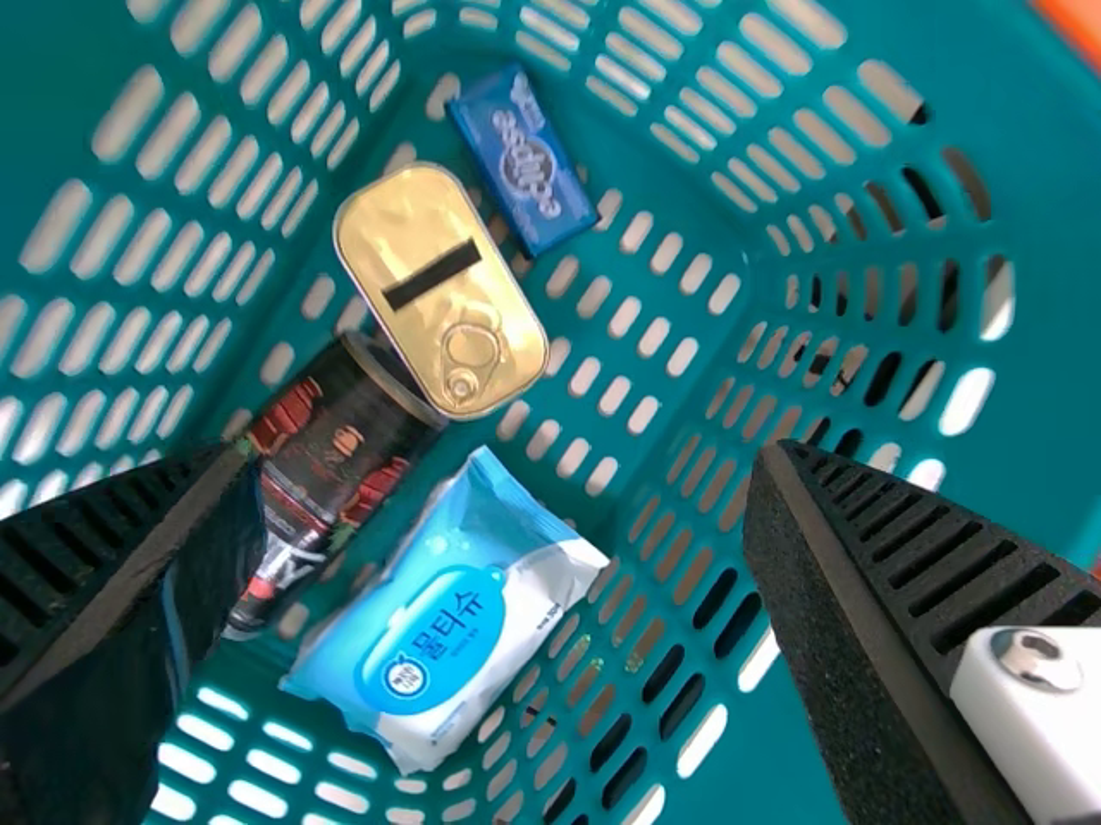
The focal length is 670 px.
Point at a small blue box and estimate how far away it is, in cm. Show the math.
Location: (525, 164)
Edges: (480, 80), (565, 238)
Span in the image = √((565 − 480)² + (238 − 80)²) = 179 px
Physical span ≈ 7.5 cm
Distance from the camera = focal length × physical span ÷ span in the image = 670 × 7.5 ÷ 179 = 28.1 cm
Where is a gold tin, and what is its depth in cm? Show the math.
Location: (425, 265)
Edges: (378, 182), (503, 402)
Span in the image = √((503 − 378)² + (402 − 182)²) = 253 px
Physical span ≈ 10.0 cm
Distance from the camera = focal length × physical span ÷ span in the image = 670 × 10.0 ÷ 253 = 26.5 cm
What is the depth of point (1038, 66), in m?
0.16
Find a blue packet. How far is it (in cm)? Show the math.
Location: (418, 657)
Edges: (353, 730), (543, 508)
Span in the image = √((543 − 353)² + (730 − 508)²) = 292 px
Physical span ≈ 13.5 cm
Distance from the camera = focal length × physical span ÷ span in the image = 670 × 13.5 ÷ 292 = 31.0 cm
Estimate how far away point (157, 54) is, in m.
0.16
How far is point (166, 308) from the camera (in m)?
0.23
